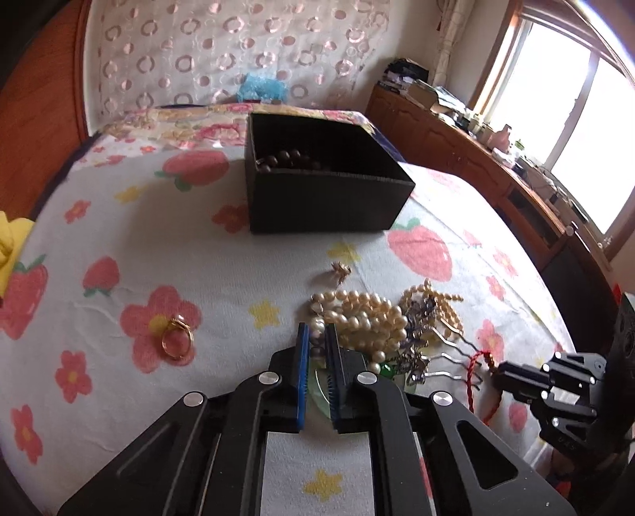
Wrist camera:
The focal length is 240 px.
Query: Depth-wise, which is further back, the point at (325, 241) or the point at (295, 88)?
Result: The point at (295, 88)
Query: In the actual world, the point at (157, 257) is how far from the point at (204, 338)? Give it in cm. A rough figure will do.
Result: Approximately 7 cm
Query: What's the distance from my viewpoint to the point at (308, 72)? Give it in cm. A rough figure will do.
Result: Approximately 148 cm
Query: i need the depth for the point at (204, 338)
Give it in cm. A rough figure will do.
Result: Approximately 12 cm
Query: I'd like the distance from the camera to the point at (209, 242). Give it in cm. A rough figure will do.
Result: Approximately 17 cm
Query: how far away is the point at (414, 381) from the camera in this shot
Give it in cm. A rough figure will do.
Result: Approximately 13 cm
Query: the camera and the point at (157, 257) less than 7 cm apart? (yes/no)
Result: No
